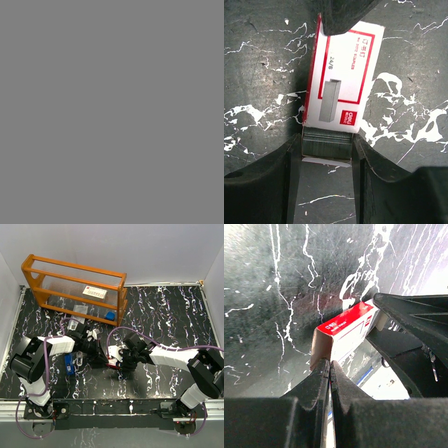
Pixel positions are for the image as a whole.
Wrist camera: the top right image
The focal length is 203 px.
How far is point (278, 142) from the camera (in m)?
0.152
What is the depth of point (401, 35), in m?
0.138
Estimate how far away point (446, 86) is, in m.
0.151
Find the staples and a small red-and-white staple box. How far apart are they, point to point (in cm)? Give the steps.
Staples: pixel (327, 143), depth ≈ 13.9 cm
Small red-and-white staple box: pixel (342, 79), depth ≈ 12.3 cm
Offset across the image ≈ 4.2 cm
Depth offset = 13.9 - 12.3 = 1.6 cm
Distance = sqrt(offset across the image^2 + depth offset^2) = sqrt(4.2^2 + 1.6^2) = 4.5 cm
